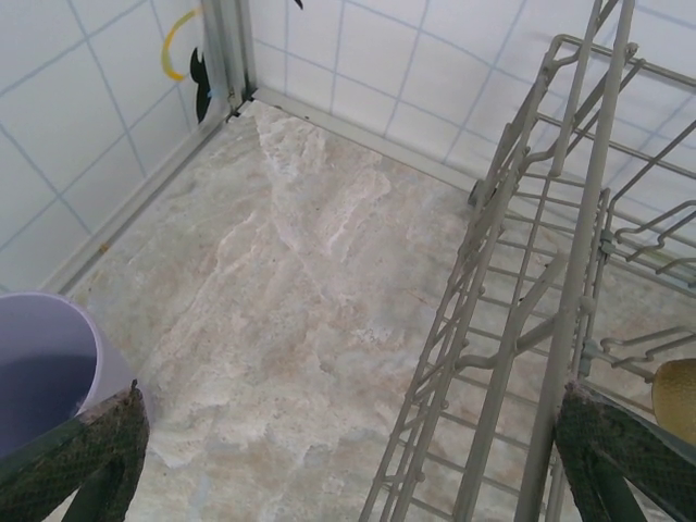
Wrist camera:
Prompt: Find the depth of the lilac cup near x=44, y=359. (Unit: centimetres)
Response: 26.2 centimetres

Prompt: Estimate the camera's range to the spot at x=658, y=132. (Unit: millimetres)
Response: 349 millimetres

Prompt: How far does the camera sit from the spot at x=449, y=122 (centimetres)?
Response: 43.5 centimetres

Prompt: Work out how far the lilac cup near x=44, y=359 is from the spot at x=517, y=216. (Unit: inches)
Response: 15.9 inches

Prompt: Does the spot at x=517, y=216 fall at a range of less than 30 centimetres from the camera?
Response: no

